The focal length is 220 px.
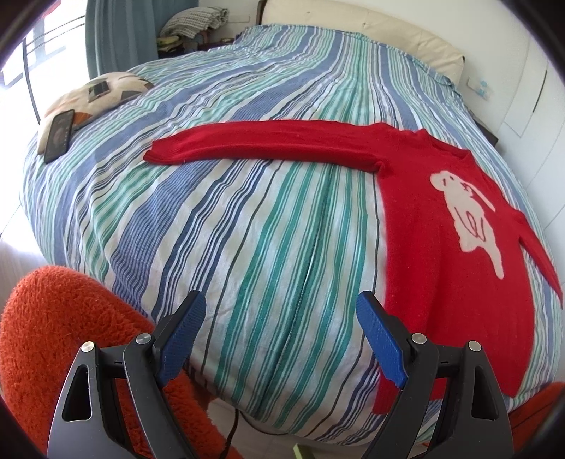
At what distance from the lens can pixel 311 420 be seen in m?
0.149

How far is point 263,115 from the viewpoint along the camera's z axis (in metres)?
0.337

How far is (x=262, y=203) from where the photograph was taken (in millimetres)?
222

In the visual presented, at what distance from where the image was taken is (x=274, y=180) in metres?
0.243

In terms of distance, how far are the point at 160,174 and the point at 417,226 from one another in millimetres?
320

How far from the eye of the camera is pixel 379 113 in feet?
1.367

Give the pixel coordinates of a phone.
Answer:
(60, 134)

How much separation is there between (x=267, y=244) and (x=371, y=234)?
0.107 meters

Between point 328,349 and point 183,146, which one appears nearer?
point 328,349

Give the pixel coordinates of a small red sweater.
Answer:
(424, 226)

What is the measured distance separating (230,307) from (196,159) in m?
0.193

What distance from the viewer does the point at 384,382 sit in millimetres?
137

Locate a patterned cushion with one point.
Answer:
[88,102]

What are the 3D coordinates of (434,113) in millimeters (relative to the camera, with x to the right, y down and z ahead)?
(594, -462, 577)

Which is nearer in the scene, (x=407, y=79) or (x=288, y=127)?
(x=288, y=127)

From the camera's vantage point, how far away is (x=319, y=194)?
23.6cm

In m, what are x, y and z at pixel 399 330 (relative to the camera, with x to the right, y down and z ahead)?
(0.051, 0.041, 0.076)

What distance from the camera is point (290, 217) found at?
0.706ft

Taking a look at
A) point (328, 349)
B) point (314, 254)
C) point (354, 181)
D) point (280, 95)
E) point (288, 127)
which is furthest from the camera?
point (280, 95)

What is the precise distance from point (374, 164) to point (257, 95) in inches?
11.63
